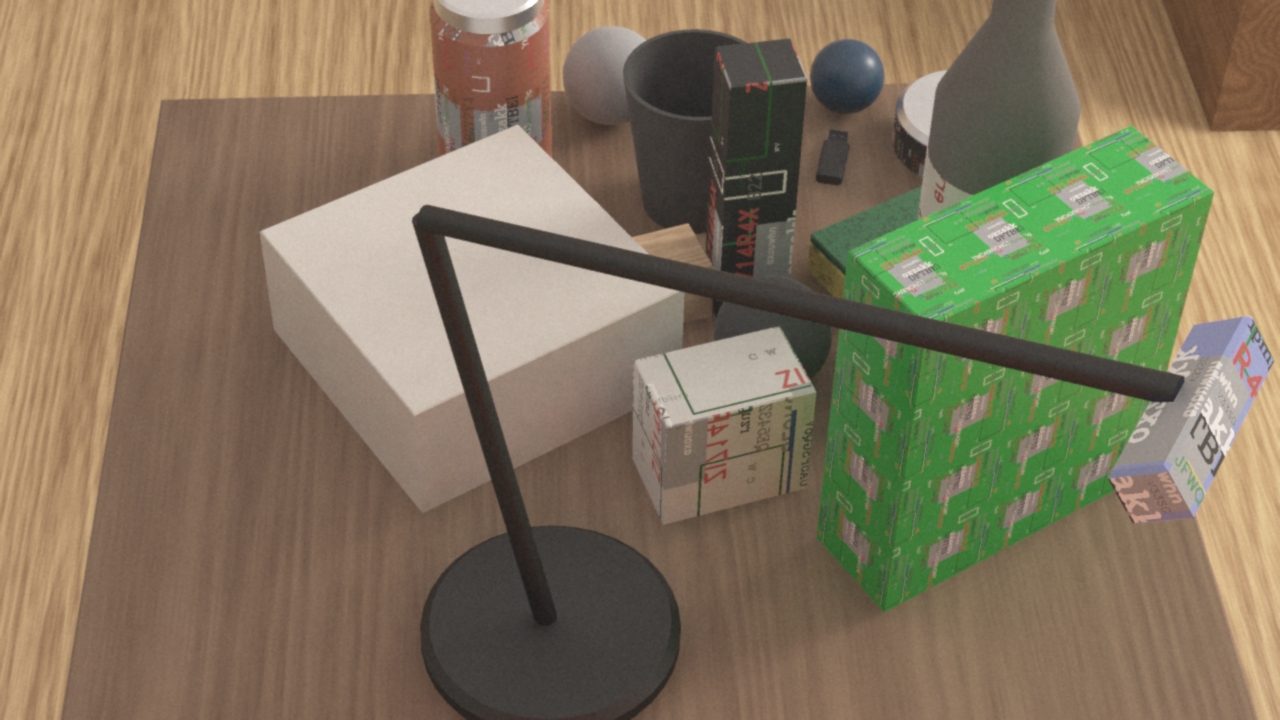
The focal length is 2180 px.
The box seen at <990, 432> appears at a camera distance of 108.2 cm.
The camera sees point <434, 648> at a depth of 109.6 cm.
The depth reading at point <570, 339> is 116.6 cm.
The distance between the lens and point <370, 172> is 138.1 cm.
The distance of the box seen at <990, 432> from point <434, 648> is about 29.8 cm.
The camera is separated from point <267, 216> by 135.0 cm.
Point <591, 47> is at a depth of 137.7 cm.
